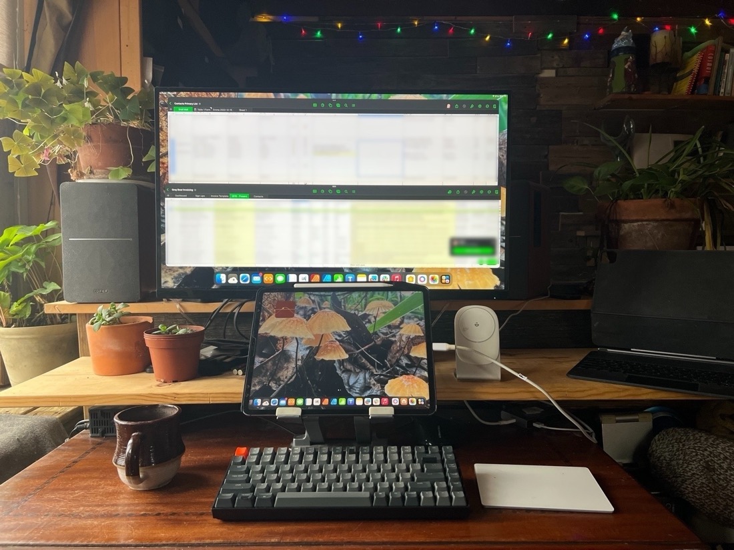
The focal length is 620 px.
The distance from the ipad stand at (317, 433) to the mechanical keyboard at (341, 483) is 14.0 cm.
The camera's distance to the ipad stand at (317, 433) comes out to 91.7 cm.
From the spot at (666, 463) to the computer monitor at (332, 191) it is 73.2 cm.
The distance from the camera to the terracotta pot at (650, 224) is 114.1 cm.
